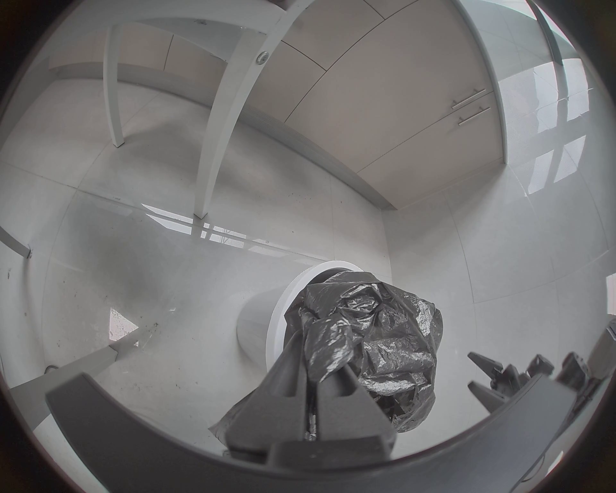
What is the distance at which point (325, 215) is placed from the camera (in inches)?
25.86

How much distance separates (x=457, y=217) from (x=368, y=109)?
2.130ft

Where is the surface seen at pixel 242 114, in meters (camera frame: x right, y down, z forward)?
(-0.246, -0.497, 0.500)

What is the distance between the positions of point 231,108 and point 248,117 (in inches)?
20.53

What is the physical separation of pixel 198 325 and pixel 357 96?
0.741 meters

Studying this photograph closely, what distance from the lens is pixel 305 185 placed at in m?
0.635

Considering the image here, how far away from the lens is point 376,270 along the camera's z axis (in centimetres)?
78.3

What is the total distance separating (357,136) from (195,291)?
2.273 ft

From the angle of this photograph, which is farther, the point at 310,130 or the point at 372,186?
the point at 372,186

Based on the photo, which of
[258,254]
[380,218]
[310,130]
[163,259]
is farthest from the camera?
[380,218]

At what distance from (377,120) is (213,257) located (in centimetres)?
65.4

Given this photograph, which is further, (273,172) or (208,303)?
(273,172)

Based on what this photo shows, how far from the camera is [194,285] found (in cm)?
31.2

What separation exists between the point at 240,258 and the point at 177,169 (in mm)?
299

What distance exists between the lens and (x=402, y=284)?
80.6 centimetres

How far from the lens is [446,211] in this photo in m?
0.684

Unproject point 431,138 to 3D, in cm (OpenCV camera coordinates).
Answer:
(47.2, -41.4, 47.2)

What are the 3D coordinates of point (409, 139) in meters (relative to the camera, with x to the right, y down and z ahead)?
(0.385, -0.407, 0.501)

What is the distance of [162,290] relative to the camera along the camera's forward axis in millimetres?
265

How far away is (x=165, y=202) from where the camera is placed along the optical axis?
31.2 centimetres

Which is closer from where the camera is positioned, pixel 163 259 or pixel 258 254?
pixel 163 259

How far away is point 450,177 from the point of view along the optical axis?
625 mm

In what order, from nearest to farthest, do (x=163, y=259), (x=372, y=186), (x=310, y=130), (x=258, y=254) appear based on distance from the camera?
(x=163, y=259)
(x=258, y=254)
(x=310, y=130)
(x=372, y=186)
